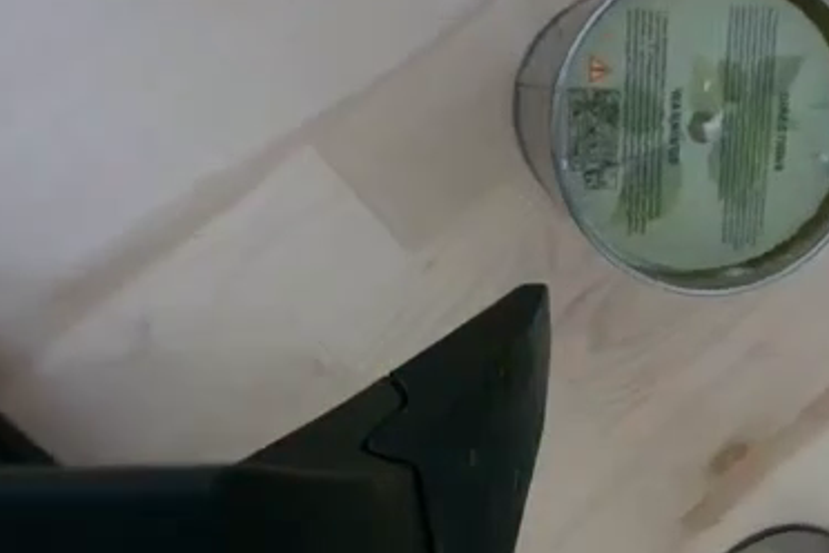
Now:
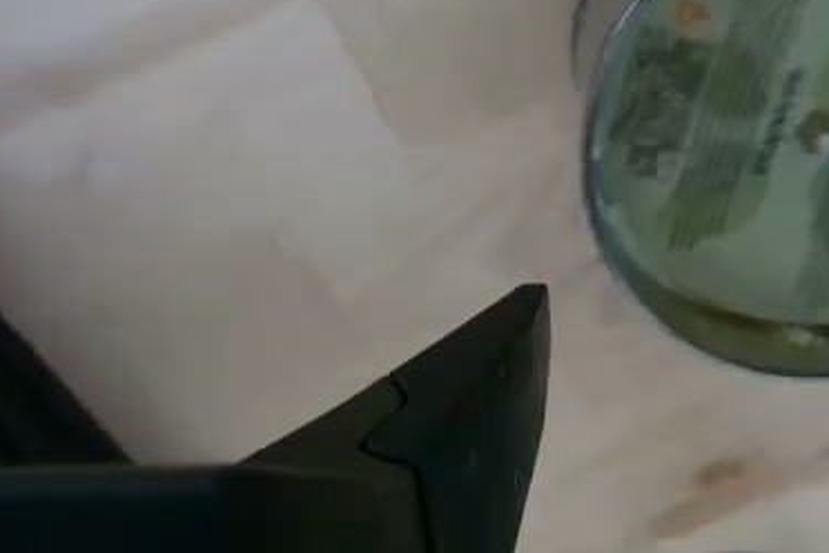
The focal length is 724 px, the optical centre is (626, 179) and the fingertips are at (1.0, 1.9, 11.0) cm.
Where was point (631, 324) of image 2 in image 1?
[618, 347]
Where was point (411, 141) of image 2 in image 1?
[410, 240]
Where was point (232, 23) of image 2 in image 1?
[249, 187]
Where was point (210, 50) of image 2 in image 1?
[234, 213]
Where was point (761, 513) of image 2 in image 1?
[773, 486]
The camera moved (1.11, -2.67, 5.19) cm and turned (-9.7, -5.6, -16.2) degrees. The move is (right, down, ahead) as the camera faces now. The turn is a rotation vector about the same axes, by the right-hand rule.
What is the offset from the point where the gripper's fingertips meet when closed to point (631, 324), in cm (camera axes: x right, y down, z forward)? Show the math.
Match in image 1: (618, 347)
Lens distortion: small
Without the rotation = (618, 347) rotated by (9.7, 5.6, 16.2) degrees = (659, 224)
Disparity in y = 224 − 324 = -100 px
Pixels from centre = 224 − 179 = 45 px
Depth = (focal length × move down − pixels from centre × move ahead) / disparity = (724 × (-2.67) − 45 × 5.19) / (-100) = (-1933.08 − 233.55) / (-100) = -2166.63 / (-100) = 21.7 cm
Right of the camera = (x − centre x) × depth / focal length = (631 − 626) × 21.7 / 724 = 0.1 cm
Down from the camera = (y − centre y) × depth / focal length = (324 − 179) × 21.7 / 724 = 4.3 cm
Offset = (right, down, depth) − fingertips = (0.1, 4.3, 21.7) − (1.0, 1.9, 11.0) = (-0.9, 2.4, 10.7) cm
Would the fingertips close on that exact spot? no
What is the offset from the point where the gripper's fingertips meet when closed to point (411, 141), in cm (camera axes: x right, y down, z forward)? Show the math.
Match in image 1: (410, 240)
Lens distortion: small
Without the rotation = (410, 240) rotated by (9.7, 5.6, 16.2) degrees = (492, 67)
Disparity in x = 492 − 411 = 81 px
Pixels from centre = 492 − 626 = -134 px
Depth = (focal length × move right − pixels from centre × move ahead) / disparity = (724 × 1.11 − (-134) × 5.19) / 81 = (803.64 − (-695.46)) / 81 = 1499.1 / 81 = 18.5 cm
Right of the camera = (x − centre x) × depth / focal length = (411 − 626) × 18.5 / 724 = -5.5 cm
Down from the camera = (y − centre y) × depth / focal length = (141 − 179) × 18.5 / 724 = -1.0 cm
Offset = (right, down, depth) − fingertips = (-5.5, -1.0, 18.5) − (1.0, 1.9, 11.0) = (-6.5, -2.9, 7.5) cm
Would the fingertips close on that exact spot? no
